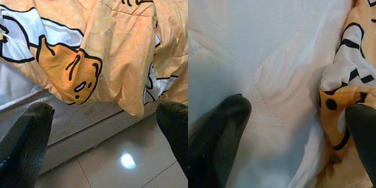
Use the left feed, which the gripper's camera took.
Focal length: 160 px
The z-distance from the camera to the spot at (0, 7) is 338 millimeters.
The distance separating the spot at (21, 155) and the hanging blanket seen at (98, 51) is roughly 281 millimeters.
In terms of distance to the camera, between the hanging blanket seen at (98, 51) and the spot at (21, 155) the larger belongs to the hanging blanket seen at (98, 51).
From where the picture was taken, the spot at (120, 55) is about 355 millimeters away.
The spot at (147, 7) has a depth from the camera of 355 millimeters.
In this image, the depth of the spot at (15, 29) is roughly 292 millimeters.
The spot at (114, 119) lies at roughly 627 millimeters from the camera.
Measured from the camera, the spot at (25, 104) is 325 millimeters away.
